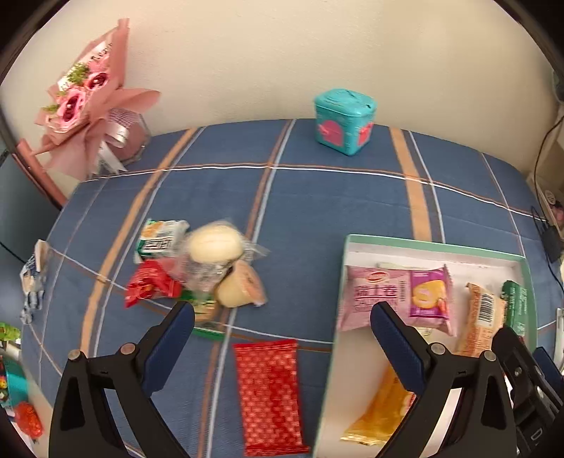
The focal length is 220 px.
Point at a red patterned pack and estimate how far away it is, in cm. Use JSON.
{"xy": [270, 391], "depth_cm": 15.9}
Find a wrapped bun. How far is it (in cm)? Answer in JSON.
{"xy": [215, 245], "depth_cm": 19.7}
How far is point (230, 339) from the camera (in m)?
0.20
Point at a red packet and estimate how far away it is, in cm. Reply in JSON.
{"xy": [150, 285], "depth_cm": 19.9}
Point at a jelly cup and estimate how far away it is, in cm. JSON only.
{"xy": [243, 291], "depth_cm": 18.3}
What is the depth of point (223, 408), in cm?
15.9
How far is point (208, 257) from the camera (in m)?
0.19
